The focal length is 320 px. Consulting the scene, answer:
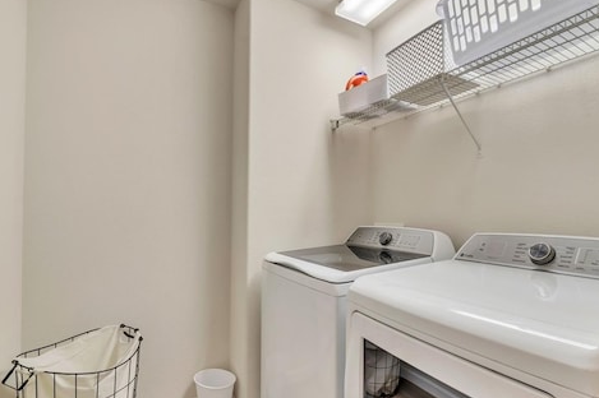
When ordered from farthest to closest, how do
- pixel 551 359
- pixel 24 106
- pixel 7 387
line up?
pixel 24 106 > pixel 7 387 > pixel 551 359

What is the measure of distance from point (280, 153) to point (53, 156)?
3.70 ft

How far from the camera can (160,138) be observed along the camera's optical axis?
6.22ft

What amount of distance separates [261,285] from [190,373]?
714 mm

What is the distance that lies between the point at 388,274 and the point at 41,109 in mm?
1805

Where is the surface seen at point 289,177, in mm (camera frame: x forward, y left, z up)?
(1903, 50, 116)

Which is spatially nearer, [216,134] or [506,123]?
[506,123]

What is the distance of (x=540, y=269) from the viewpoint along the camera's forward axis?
39.4 inches

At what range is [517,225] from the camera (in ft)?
4.22

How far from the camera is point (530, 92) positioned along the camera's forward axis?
1300 mm

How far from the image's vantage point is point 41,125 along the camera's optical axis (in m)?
1.66

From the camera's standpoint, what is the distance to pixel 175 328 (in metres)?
1.85

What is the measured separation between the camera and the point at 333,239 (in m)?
2.04

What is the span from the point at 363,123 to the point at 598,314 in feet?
5.74

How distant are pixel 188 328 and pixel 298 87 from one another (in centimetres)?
159

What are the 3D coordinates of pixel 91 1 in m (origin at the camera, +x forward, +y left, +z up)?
(1.81, 1.07, 1.01)

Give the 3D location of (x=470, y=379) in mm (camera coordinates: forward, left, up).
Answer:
(603, -352, -371)

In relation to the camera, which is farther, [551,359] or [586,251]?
[586,251]

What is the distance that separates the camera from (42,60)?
1683mm

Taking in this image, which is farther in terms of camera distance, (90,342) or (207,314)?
(207,314)

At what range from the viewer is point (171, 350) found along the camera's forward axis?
183 centimetres

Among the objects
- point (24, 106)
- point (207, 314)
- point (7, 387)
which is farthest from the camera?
point (207, 314)

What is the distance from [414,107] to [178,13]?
148cm
